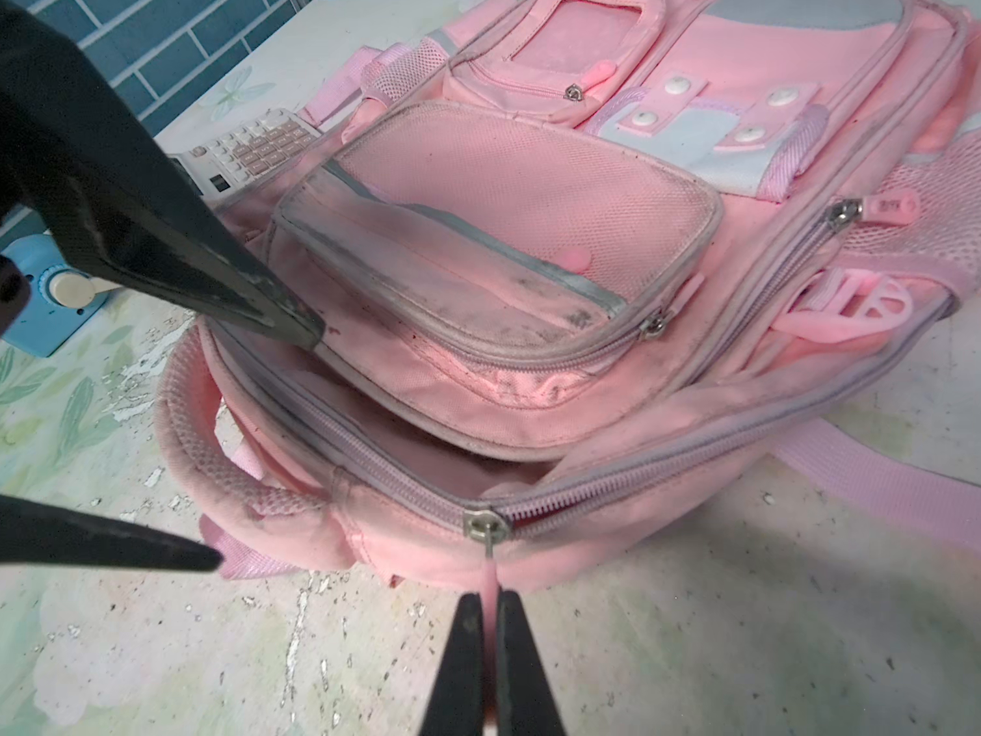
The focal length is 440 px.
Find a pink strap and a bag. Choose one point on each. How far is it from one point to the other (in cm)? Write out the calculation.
Pink strap: pixel (948, 510), depth ≈ 16.8 cm
Bag: pixel (627, 241), depth ≈ 19.1 cm
Gap in the image plane ≈ 15.4 cm
Depth gap = 19.1 - 16.8 = 2.3 cm
Distance = √(gap in the image plane² + depth gap²) = √(15.4² + 2.3²) = 15.6 cm
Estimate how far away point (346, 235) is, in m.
0.216
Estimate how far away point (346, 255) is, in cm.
20.5
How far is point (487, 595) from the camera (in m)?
0.094
